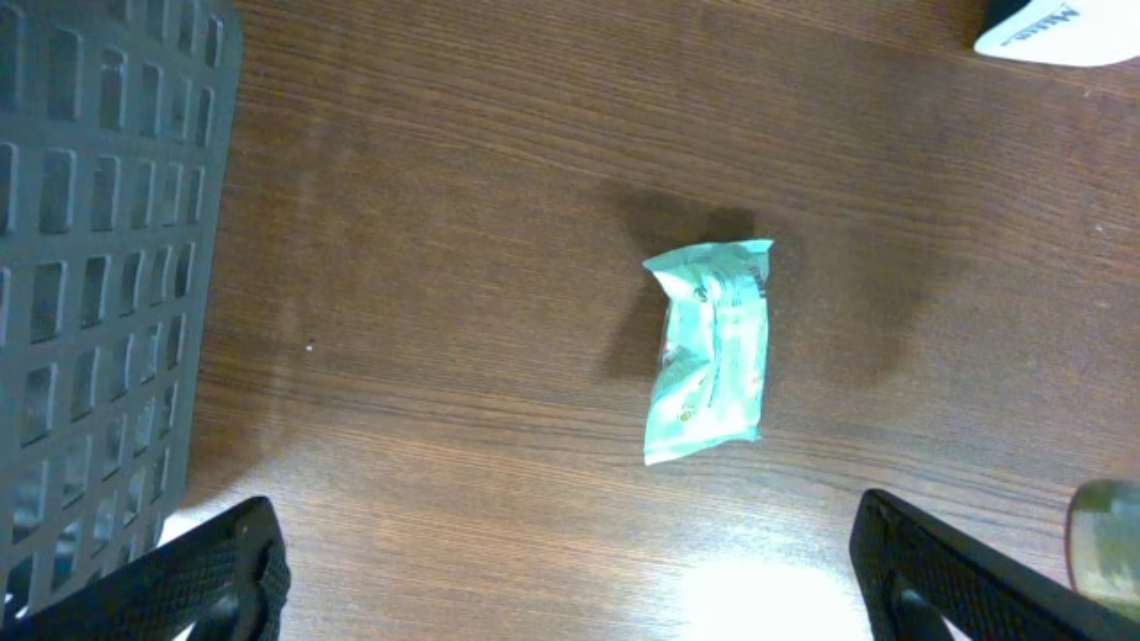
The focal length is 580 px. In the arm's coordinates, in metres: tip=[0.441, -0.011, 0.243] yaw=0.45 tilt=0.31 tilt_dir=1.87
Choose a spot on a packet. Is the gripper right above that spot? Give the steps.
Packet: at (709, 275)
Where the gripper would land: (550, 315)
Error right in the picture ≈ 0.081 m
Error up in the picture ≈ 0.028 m
Picture right, in the arm's axes = (cos(yaw), sin(yaw)) = (cos(0.45), sin(0.45)) = (0.900, 0.435)
Picture up, in the arm's axes = (-sin(yaw), cos(yaw)) = (-0.435, 0.900)
Move = error right × picture right + error up × picture up = 0.081 × (0.900, 0.435) + 0.028 × (-0.435, 0.900) = (0.061, 0.060) m
Goal = tip + move = (0.441, -0.011) + (0.061, 0.060) = (0.502, 0.049) m
Length of the move = √(0.061² + 0.060²) = 0.086 m
Lined up (within 0.02 m)? 0.086 ≥ 0.02, so no
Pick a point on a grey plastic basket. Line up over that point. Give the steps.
Grey plastic basket: at (120, 64)
Where the gripper would land: (550, 315)
Error right in the picture ≈ -0.164 m
Error up in the picture ≈ 0.109 m
Picture right, in the arm's axes = (cos(yaw), sin(yaw)) = (cos(0.45), sin(0.45)) = (0.900, 0.435)
Picture up, in the arm's axes = (-sin(yaw), cos(yaw)) = (-0.435, 0.900)
Move = error right × picture right + error up × picture up = -0.164 × (0.900, 0.435) + 0.109 × (-0.435, 0.900) = (-0.195, 0.027) m
Goal = tip + move = (0.441, -0.011) + (-0.195, 0.027) = (0.246, 0.016) m
Length of the move = √((-0.195)² + 0.027²) = 0.197 m
Lined up to begin with (within 0.02 m)? 0.197 ≥ 0.02, so no
